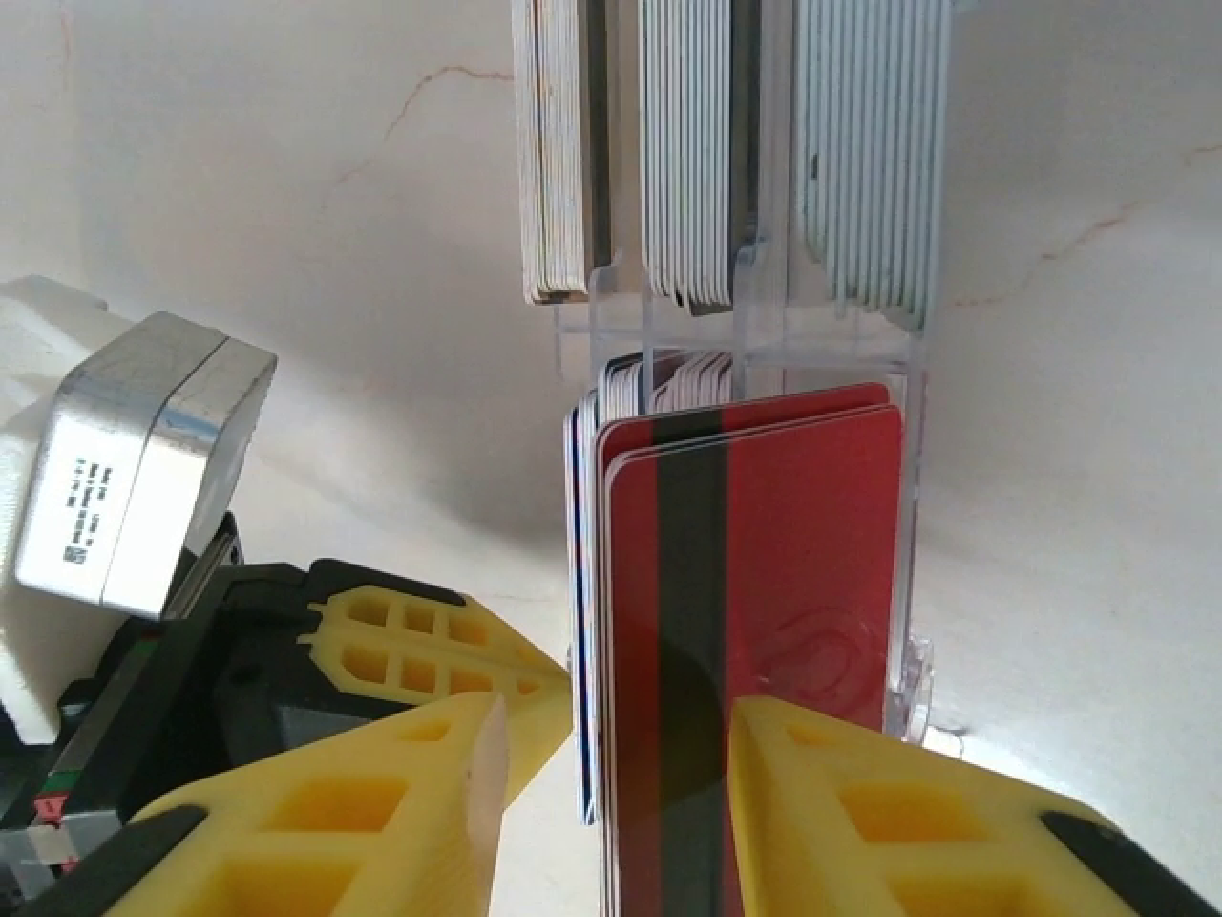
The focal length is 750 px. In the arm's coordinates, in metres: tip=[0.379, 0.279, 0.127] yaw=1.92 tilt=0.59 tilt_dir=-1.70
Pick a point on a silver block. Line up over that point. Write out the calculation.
Silver block: pixel (134, 461)
Spot straight below the gripper: (618, 727)
Gap right in the image ~ -0.079 m
Gap up in the image ~ 0.028 m
Image right, in the arm's axes = (cos(yaw), sin(yaw)) = (cos(1.92), sin(1.92)) = (-0.342, 0.940)
Image up, in the arm's axes = (-sin(yaw), cos(yaw)) = (-0.940, -0.342)
Move = gap right * image right + gap up * image up = -0.079 * (-0.342, 0.940) + 0.028 * (-0.940, -0.342) = (0.001, -0.084) m
Goal = tip + move = (0.379, 0.279) + (0.001, -0.084) = (0.380, 0.195) m
Distance to move = sqrt(0.001**2 + (-0.084)**2) = 0.084 m
Lined up to begin with (within 0.02 m)? 0.084 >= 0.02, so no
